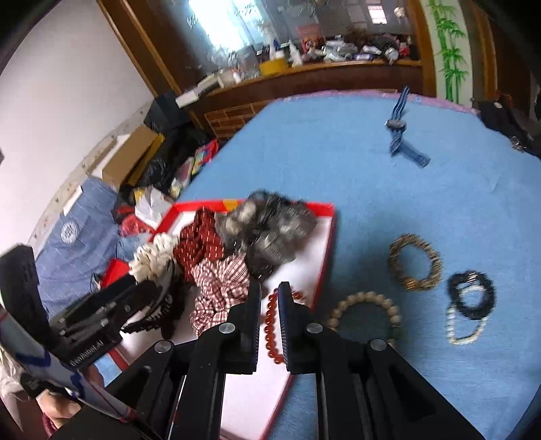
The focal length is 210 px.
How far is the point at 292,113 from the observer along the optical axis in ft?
1.549

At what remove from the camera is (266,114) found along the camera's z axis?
522 millimetres

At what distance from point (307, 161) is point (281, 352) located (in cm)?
28.0

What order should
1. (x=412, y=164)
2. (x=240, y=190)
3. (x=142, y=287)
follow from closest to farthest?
(x=142, y=287) → (x=412, y=164) → (x=240, y=190)

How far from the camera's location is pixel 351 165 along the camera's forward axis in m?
0.283

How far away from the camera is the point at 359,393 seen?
0.053m

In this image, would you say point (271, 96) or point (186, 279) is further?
point (271, 96)

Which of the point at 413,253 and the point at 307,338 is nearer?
the point at 307,338

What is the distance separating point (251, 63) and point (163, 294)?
87.1cm

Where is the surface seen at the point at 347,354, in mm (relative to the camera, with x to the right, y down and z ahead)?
(31, 46, 66)

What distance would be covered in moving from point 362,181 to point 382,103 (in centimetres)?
31.3

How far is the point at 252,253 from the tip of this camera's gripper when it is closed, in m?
0.057

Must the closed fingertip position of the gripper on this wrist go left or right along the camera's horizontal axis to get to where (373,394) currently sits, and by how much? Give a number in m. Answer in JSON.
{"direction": "right", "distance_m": 0.034}

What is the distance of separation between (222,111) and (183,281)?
0.983 metres

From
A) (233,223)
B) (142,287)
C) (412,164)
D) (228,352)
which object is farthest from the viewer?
(412,164)

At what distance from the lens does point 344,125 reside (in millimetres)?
358

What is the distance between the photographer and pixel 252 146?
0.425m

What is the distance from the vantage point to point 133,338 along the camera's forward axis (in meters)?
0.225

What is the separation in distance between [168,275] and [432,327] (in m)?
0.284

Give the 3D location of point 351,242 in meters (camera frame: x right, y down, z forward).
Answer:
(0.091, 0.009, 0.210)

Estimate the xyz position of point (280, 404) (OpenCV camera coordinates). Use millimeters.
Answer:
(11, 143, 131)

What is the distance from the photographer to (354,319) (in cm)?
16.3

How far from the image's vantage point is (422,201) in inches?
7.96

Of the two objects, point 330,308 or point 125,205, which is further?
point 125,205

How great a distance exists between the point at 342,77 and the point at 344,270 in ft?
2.219

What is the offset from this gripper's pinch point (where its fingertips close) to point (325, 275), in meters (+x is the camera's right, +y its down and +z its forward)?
(0.057, 0.005, 0.071)

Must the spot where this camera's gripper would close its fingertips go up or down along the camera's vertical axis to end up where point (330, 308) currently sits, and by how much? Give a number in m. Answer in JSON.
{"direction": "down", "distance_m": 0.032}
